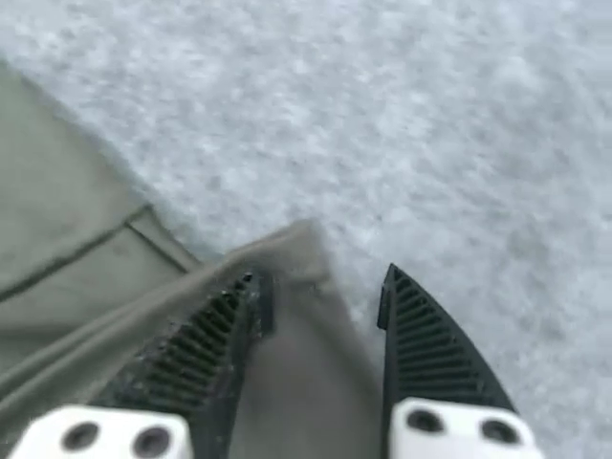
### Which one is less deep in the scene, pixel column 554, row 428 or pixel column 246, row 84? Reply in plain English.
Pixel column 246, row 84 is nearer.

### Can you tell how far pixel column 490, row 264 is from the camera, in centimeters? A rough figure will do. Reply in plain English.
The depth is 14 cm.

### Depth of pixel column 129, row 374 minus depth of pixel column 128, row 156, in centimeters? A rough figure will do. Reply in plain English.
Depth difference is -4 cm.

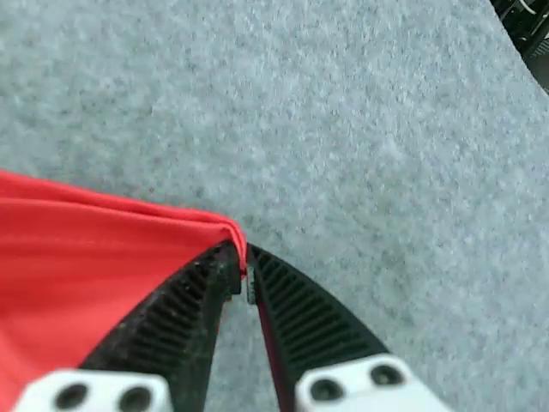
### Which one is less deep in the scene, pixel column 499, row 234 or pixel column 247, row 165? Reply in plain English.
Pixel column 247, row 165 is nearer.

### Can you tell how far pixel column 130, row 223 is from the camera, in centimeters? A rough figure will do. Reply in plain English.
The depth is 14 cm.

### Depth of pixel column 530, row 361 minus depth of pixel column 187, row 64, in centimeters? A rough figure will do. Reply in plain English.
Depth difference is 7 cm.

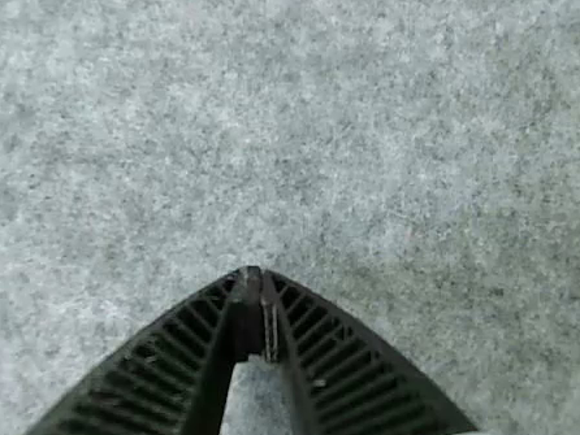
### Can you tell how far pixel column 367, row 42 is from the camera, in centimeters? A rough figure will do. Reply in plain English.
The depth is 14 cm.

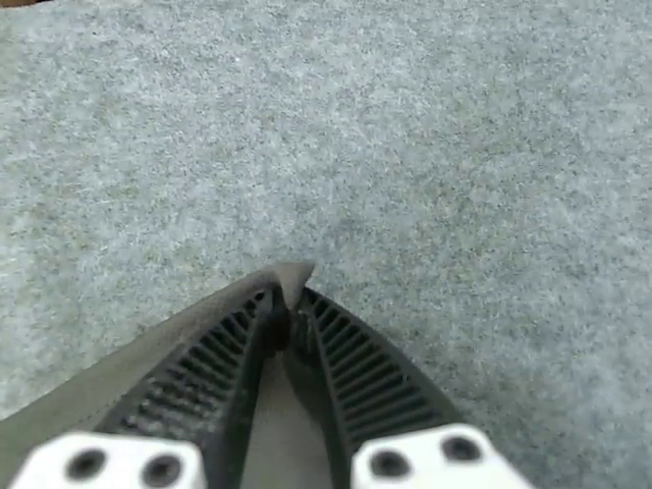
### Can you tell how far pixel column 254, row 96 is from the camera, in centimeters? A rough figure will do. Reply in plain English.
The depth is 20 cm.

